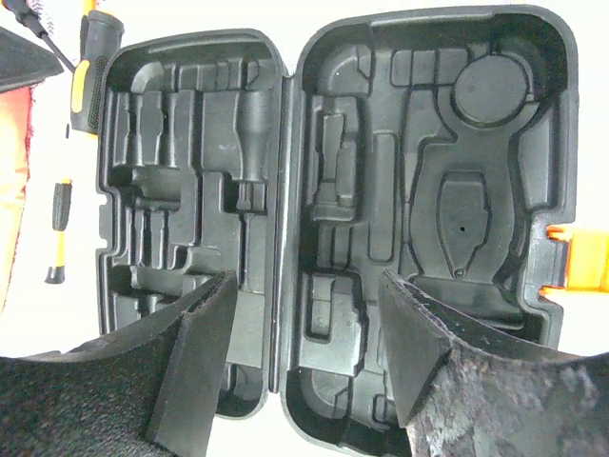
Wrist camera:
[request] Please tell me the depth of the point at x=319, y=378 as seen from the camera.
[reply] 24.8 centimetres
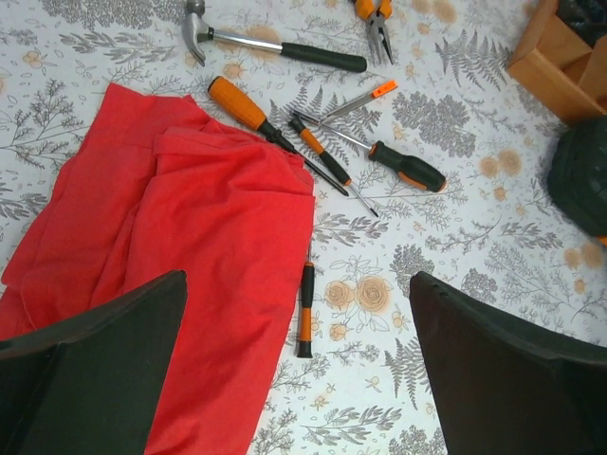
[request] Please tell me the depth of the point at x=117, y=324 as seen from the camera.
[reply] 9.5 centimetres
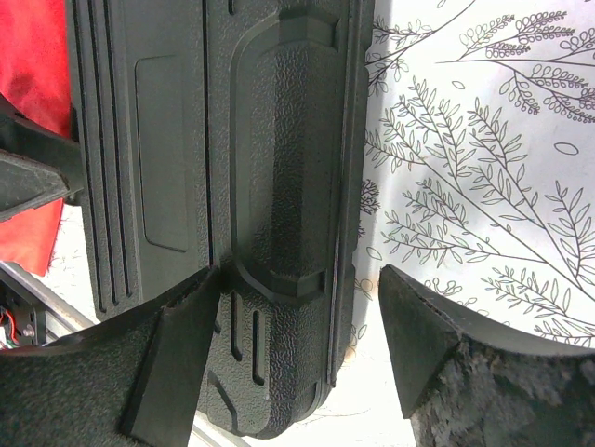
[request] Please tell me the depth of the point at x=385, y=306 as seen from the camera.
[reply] 13.8 centimetres
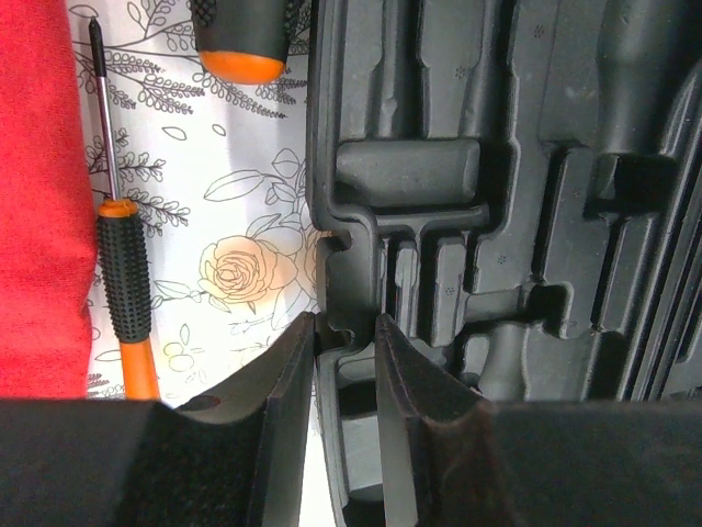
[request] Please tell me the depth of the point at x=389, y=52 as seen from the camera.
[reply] 11.9 centimetres
